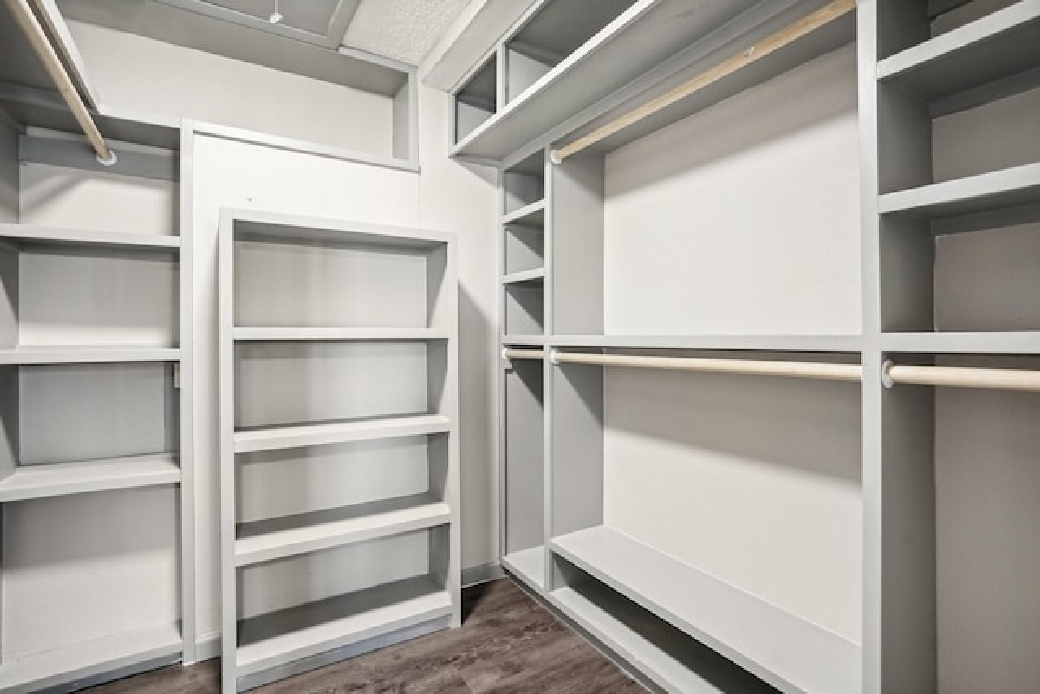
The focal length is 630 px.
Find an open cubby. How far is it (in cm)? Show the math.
Location: (524, 470)
Opposite edges: (524, 360), (525, 581)
Size in the image = √((525 - 524)² + (581 - 360)²) = 221 px
Physical size ≈ 101.6 cm
Depth = focal length · physical size / size in the image = 630 · 101.6 / 221 = 289.6 cm
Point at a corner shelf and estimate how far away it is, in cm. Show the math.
Location: (338, 433)
Opposite edges: (234, 442), (450, 421)
Size in the image = √((450 - 234)² + (442 - 421)²) = 217 px
Physical size ≈ 77.8 cm
Depth = focal length · physical size / size in the image = 630 · 77.8 / 217 = 225.9 cm
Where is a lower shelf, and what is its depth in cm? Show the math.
Location: (338, 623)
Opposite edges: (238, 650), (447, 592)
Size in the image = √((447 - 238)² + (650 - 592)²) = 217 px
Physical size ≈ 80.4 cm
Depth = focal length · physical size / size in the image = 630 · 80.4 / 217 = 233.4 cm
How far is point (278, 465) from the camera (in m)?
2.465
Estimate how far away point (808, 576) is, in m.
1.906
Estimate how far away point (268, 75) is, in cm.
256.1
